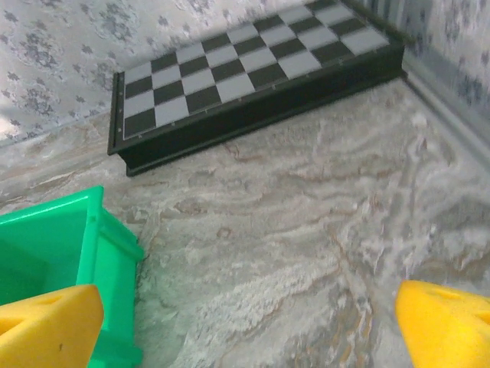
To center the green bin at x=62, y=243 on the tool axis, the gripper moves 18.2 cm to the left and 10.6 cm down.
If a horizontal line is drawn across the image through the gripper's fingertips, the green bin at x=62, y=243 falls above it.
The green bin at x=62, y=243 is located 27.1 cm from the end effector's fingertips.
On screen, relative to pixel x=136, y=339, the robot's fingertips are higher.
